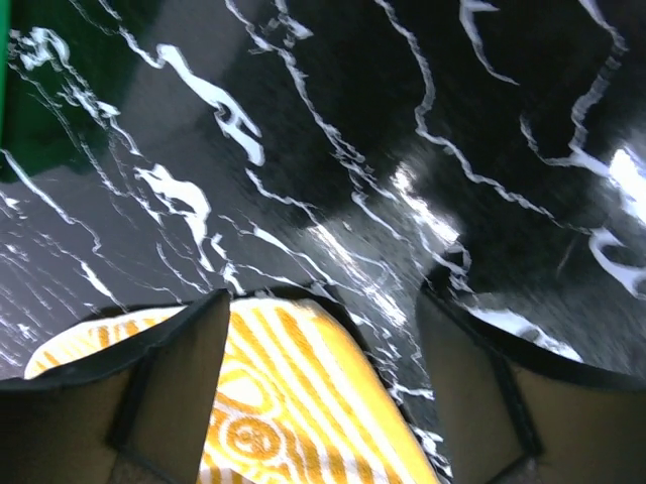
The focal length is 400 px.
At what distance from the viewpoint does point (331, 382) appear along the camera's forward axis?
0.200 metres

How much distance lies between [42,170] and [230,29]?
15.4 centimetres

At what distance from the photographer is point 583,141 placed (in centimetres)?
10.0

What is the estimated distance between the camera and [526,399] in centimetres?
6.9

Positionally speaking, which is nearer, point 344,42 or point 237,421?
point 344,42

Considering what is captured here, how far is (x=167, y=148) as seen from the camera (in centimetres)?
16.3

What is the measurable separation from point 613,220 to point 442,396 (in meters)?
0.070

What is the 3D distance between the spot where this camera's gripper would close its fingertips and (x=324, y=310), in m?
0.031

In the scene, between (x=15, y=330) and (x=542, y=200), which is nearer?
(x=542, y=200)

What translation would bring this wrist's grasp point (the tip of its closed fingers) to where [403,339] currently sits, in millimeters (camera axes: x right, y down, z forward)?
(34, 20, 19)

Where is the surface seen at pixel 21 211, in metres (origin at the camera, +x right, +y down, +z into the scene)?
(-0.192, -0.022, 0.246)

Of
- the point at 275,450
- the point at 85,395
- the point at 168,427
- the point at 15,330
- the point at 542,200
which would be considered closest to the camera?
the point at 85,395

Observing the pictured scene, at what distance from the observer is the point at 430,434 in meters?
0.198

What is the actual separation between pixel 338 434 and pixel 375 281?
11.7 cm

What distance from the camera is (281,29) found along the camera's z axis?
11.7 centimetres

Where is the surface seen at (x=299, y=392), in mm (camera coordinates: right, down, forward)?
(-15, 81, 217)

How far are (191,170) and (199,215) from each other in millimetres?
22

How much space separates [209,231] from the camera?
18.1 cm

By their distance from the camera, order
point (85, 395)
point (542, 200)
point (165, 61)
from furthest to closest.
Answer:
point (165, 61)
point (542, 200)
point (85, 395)

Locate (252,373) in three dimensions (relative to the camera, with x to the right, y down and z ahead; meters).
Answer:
(-0.043, 0.073, 0.227)

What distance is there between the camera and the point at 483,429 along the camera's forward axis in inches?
3.46

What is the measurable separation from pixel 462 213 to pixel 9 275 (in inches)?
14.02

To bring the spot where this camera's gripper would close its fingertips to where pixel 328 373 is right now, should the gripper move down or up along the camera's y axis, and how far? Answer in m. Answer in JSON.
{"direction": "down", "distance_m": 0.044}

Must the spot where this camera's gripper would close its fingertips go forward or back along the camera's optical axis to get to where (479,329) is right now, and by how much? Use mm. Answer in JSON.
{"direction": "back", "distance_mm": 48}

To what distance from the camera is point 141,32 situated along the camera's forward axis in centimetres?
13.7

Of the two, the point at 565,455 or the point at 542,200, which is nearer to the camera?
the point at 565,455

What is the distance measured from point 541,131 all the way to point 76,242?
9.89 inches
